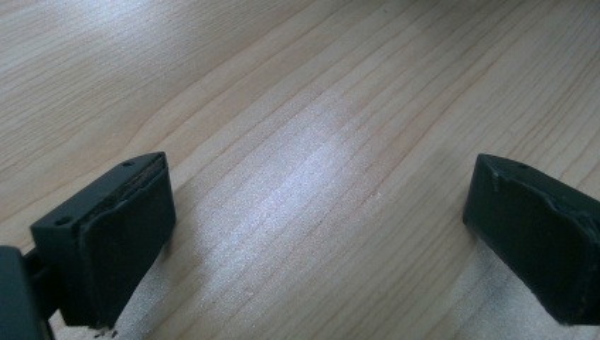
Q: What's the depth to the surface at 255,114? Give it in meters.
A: Its depth is about 0.113 meters.
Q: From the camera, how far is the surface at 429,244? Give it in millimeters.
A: 96 millimeters, roughly.
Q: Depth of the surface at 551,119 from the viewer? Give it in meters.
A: Roughly 0.114 meters.
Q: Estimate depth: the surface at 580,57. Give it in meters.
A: About 0.126 meters.
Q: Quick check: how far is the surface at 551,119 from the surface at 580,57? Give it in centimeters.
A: Somewhere around 3.7 centimeters.
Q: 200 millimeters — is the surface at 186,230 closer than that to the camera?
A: yes
